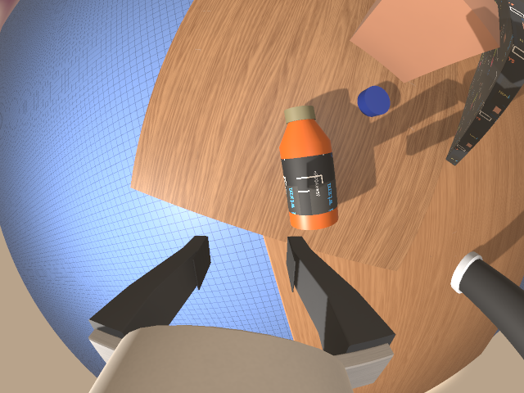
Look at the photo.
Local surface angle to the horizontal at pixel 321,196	10°
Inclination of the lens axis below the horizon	77°
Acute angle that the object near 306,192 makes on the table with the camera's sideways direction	80°
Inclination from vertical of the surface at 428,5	0°
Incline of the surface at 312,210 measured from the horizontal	12°
